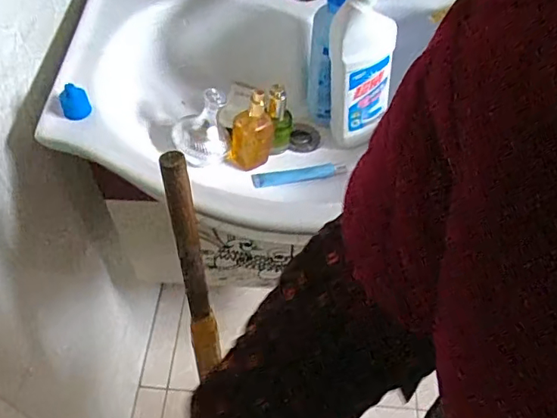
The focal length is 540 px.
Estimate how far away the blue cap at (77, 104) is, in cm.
62.1
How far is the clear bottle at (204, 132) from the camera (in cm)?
71.0
